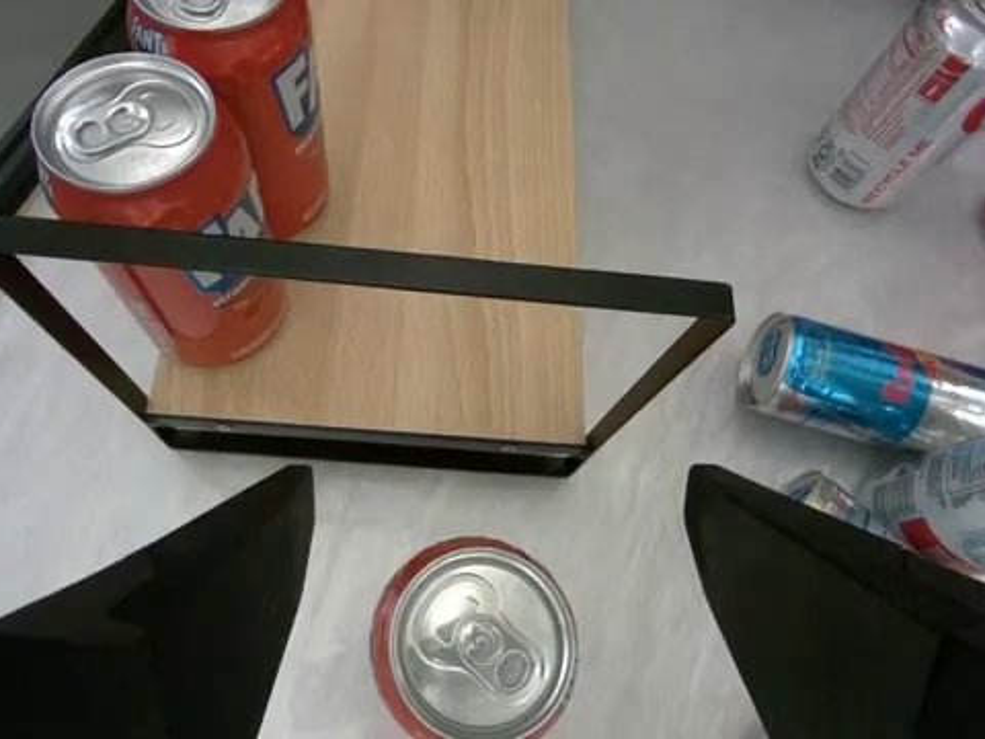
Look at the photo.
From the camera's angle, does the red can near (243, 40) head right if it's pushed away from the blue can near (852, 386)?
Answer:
no
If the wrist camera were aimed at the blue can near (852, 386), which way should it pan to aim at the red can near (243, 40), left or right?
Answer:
left
